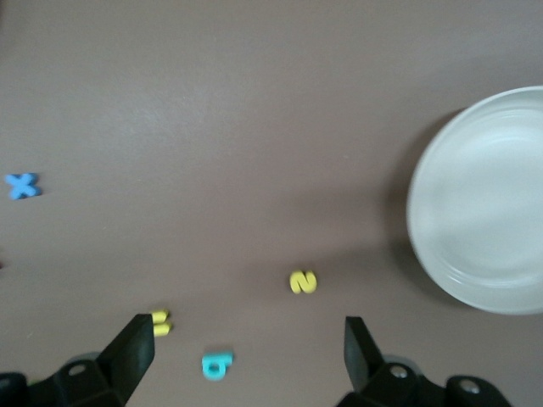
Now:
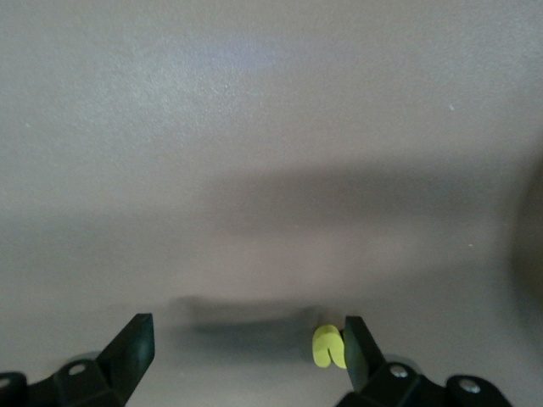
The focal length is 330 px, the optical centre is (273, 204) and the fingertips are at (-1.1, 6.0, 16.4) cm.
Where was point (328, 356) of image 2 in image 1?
[299, 286]
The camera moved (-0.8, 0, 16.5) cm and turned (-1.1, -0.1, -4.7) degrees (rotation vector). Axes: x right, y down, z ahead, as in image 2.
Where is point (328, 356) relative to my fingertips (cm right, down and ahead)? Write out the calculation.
Match in image 1: (299, 286)
Lens distortion: small
With the camera's turn undone = (299, 286) rotated by (1.1, 0.1, 4.7) degrees = (293, 281)
Shift in y = 281 - 356 = -75 px
Pixels from centre = 281 - 204 = 77 px
Depth = (focal length * move down - pixels from centre * move ahead) / shift = (330 * 0 - 77 * 16.5) / (-75) = (0 - 1270.5) / (-75) = -1270.5 / (-75) = 16.9 cm
Right of the camera = (x - centre x) * depth / focal length = (328 - 273) * 16.9 / 330 = 2.8 cm
Down from the camera = (y - centre y) * depth / focal length = (356 - 204) * 16.9 / 330 = 7.8 cm
From the fingertips = (right, down, depth) - fingertips = (2.8, 7.8, 16.9) - (-1.1, 6.0, 16.4) = (3.9, 1.8, 0.5) cm
Between the fingers? no
